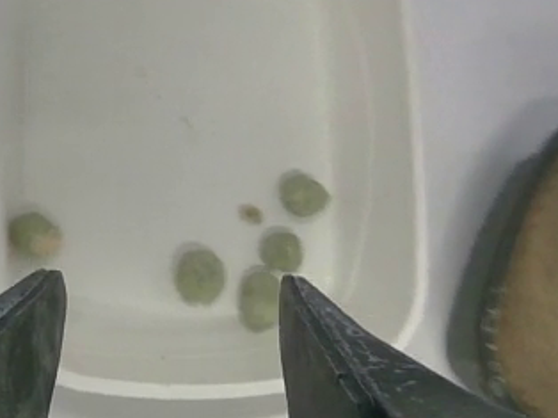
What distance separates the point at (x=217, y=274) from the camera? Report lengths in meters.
approximately 0.474m
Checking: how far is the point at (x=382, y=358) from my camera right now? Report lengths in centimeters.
approximately 10.2cm
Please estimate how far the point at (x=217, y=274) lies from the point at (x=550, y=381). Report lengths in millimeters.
approximately 231mm
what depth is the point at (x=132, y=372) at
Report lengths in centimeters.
approximately 40.1cm
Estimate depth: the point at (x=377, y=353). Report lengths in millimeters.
approximately 104mm
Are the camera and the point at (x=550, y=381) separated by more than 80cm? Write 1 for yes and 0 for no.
0
